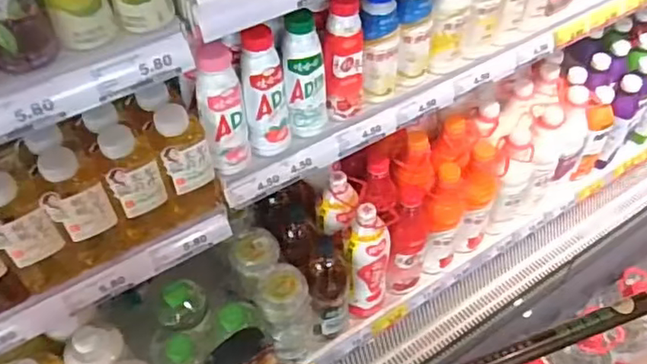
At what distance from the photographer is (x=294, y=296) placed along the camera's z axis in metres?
0.967

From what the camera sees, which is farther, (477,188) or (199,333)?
(477,188)

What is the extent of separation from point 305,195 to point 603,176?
71.6cm

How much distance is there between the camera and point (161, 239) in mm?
834

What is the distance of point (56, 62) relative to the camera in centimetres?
57.7

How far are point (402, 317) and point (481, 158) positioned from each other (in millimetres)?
361

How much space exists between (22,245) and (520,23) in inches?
32.24

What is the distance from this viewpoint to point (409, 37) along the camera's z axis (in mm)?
897

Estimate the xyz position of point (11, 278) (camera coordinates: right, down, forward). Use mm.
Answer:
(-382, 118, 735)

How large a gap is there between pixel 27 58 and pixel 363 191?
626 millimetres

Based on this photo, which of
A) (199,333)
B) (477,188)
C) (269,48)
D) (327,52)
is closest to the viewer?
(269,48)

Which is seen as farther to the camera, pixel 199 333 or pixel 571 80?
pixel 571 80

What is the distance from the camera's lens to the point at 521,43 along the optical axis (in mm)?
1011

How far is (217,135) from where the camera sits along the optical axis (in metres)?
0.764

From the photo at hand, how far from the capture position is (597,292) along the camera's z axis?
1354 mm

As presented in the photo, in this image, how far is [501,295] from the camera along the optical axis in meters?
1.233

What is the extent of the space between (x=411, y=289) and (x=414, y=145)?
0.966ft

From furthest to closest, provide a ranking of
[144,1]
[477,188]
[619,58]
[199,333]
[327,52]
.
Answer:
[619,58] > [477,188] > [199,333] > [327,52] > [144,1]

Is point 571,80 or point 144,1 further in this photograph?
point 571,80

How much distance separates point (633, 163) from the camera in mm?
1403

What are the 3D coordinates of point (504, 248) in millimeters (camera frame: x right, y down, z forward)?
(393, 145, 1272)

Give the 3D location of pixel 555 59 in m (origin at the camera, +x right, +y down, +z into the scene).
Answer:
(0.504, -0.267, 1.260)

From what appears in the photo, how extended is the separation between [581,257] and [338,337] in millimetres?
536
